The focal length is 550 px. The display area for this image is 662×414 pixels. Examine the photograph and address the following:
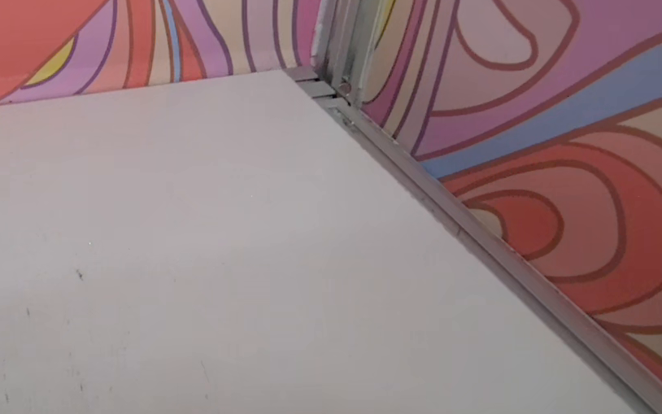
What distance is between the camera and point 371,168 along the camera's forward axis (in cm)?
37.6

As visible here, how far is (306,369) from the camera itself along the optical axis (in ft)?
0.811

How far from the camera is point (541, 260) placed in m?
0.406

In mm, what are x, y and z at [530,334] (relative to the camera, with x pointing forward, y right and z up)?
(294, 82, -54)

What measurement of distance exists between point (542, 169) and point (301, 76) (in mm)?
202

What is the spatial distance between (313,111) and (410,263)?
14.9 cm

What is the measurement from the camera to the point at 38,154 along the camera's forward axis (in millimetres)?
319

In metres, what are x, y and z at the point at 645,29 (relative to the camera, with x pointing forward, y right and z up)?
(0.331, 0.141, 0.081)

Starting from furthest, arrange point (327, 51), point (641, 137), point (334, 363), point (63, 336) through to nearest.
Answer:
1. point (327, 51)
2. point (641, 137)
3. point (334, 363)
4. point (63, 336)

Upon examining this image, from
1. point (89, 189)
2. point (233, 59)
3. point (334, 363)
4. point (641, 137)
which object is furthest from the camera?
point (233, 59)

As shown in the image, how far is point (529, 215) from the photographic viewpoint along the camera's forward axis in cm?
40.7

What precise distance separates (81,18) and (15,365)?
28.1 cm

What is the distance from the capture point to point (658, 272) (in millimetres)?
348

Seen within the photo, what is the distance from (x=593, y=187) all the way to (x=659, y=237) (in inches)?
1.48

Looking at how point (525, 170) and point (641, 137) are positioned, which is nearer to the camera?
point (641, 137)

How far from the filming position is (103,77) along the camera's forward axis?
0.424 meters

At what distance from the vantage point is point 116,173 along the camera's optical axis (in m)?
0.321

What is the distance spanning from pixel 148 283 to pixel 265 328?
0.060 meters

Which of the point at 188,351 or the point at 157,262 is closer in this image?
the point at 188,351

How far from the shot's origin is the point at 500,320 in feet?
0.977

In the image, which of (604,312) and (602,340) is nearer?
(602,340)

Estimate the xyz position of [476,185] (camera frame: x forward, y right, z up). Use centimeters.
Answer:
(43.8, 9.2, 1.5)

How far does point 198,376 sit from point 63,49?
292 millimetres
